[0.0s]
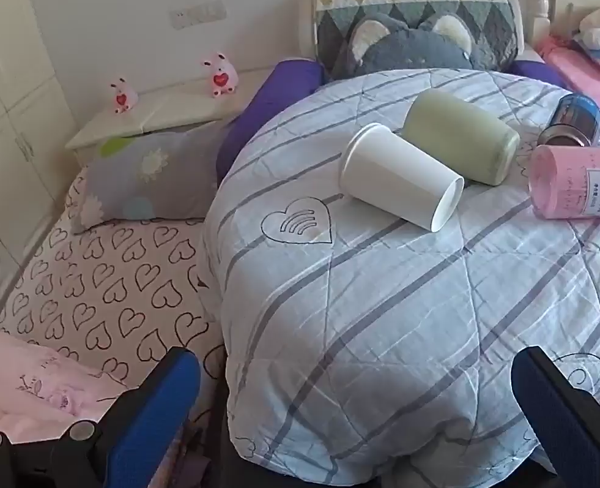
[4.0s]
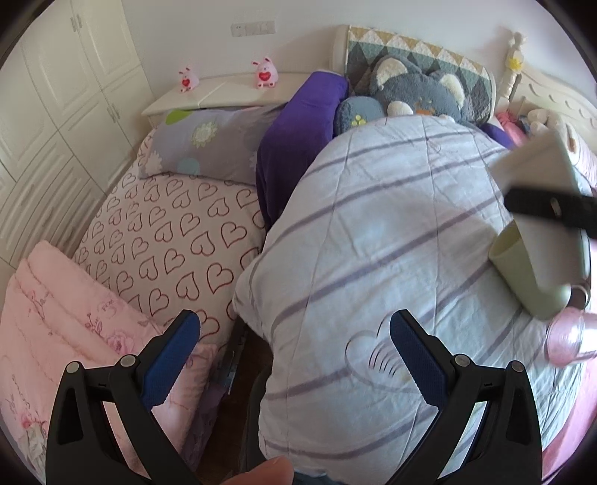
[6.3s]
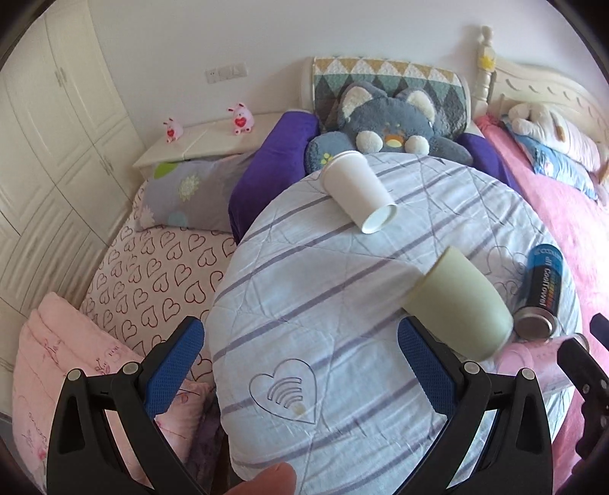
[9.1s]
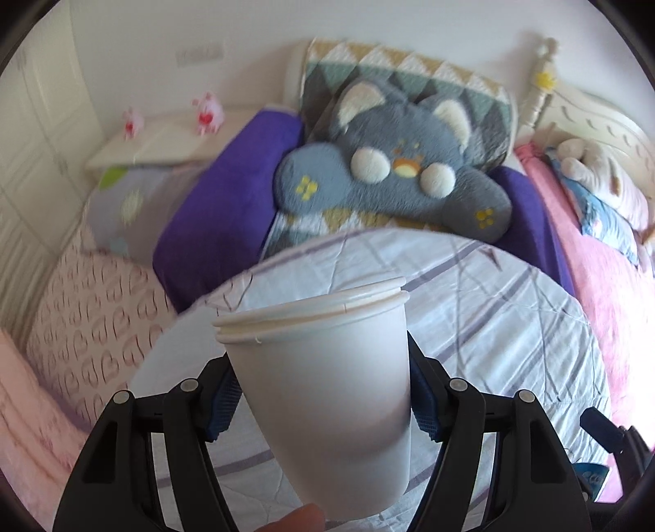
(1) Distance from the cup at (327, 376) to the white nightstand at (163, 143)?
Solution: 110.6 centimeters or so.
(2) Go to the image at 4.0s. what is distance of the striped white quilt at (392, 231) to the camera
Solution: It's roughly 19.8 centimeters from the lens.
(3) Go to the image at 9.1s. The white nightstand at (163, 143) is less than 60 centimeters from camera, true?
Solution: Nope
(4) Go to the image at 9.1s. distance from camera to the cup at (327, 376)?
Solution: Estimated at 6.7 centimeters.
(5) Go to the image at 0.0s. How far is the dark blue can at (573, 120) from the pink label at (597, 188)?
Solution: roughly 10.0 centimeters
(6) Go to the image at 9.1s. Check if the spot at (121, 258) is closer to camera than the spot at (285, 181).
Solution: Nope
